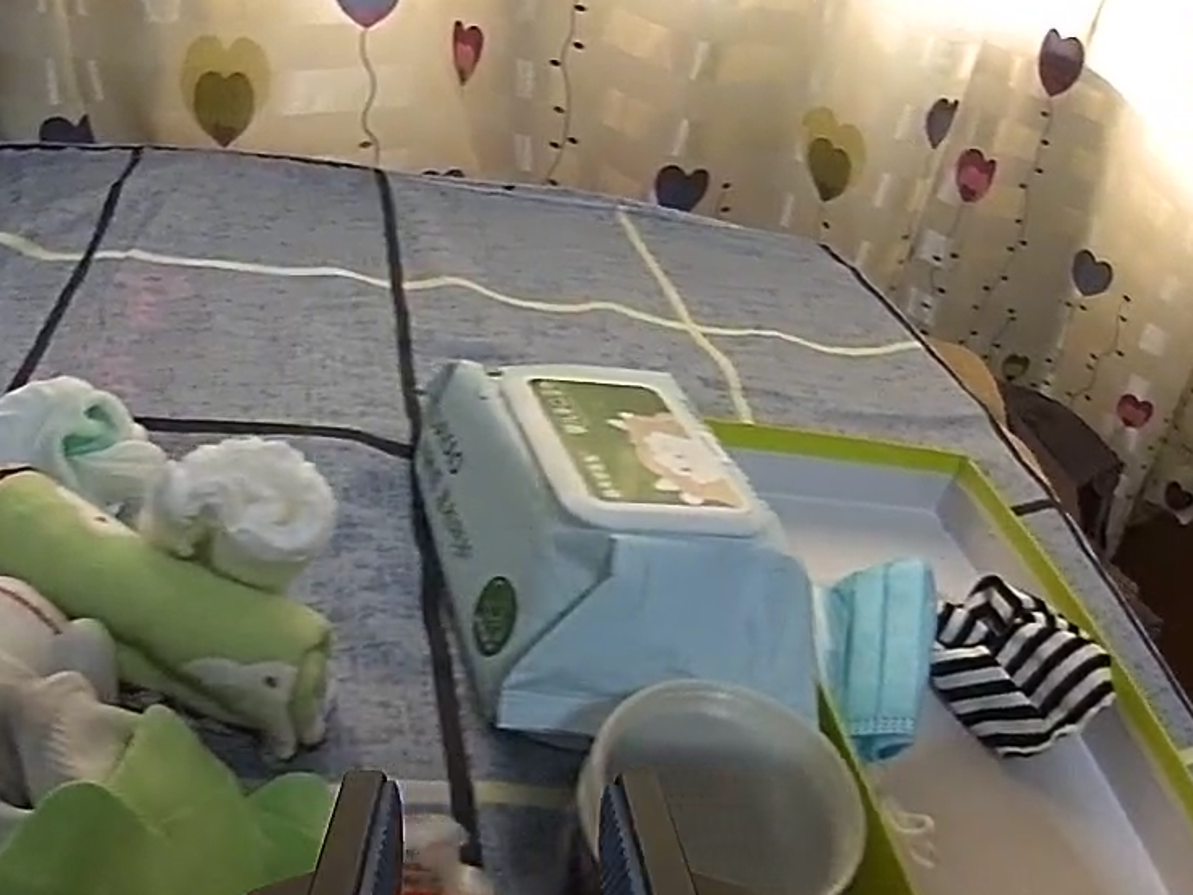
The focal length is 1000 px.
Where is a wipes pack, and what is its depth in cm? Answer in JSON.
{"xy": [609, 555], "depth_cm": 26.5}
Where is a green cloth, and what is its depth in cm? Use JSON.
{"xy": [123, 878], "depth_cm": 18.2}
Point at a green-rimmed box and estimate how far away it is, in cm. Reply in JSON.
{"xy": [1085, 884], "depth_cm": 29.0}
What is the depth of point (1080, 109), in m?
0.75
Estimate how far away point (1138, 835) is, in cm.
31.0
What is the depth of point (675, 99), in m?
0.67
